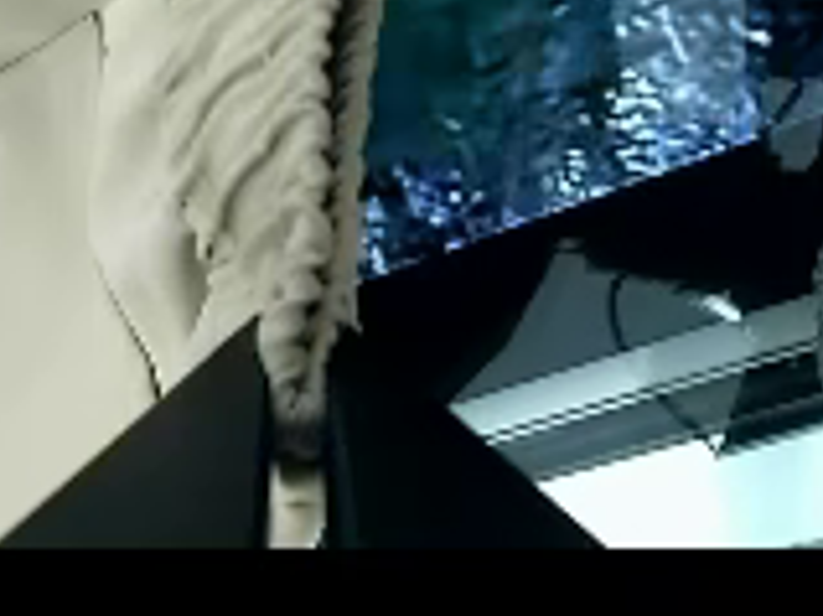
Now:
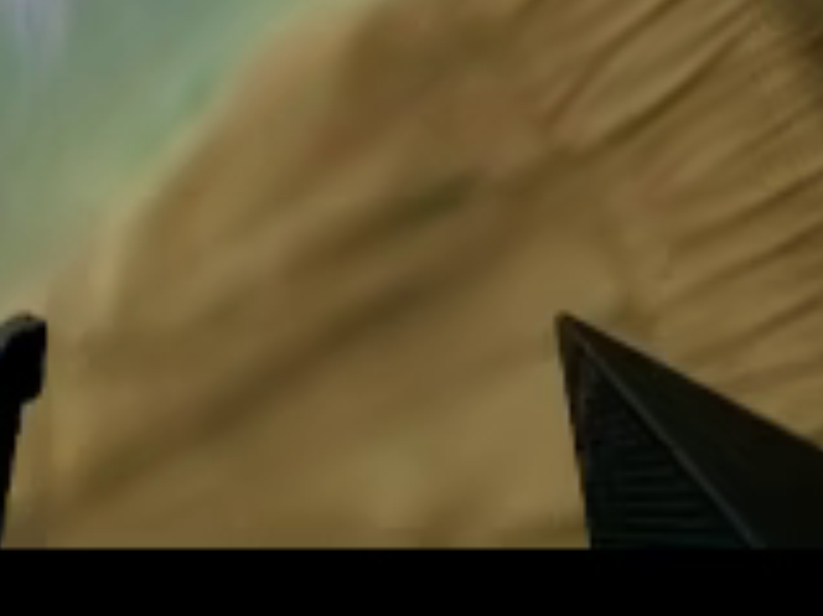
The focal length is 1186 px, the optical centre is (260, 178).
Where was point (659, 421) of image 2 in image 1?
on the gripper
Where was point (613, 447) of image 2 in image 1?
on the gripper
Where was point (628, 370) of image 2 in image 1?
on the gripper
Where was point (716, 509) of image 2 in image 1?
on the gripper
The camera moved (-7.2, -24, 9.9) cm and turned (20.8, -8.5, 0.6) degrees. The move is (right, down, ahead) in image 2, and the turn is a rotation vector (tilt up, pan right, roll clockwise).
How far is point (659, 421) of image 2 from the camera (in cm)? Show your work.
In image 1: it moves with the camera, so can't triangulate
Depth by eye ≈ 13.1 cm
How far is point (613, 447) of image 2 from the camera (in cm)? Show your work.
In image 1: it moves with the camera, so can't triangulate
Depth by eye ≈ 14.5 cm
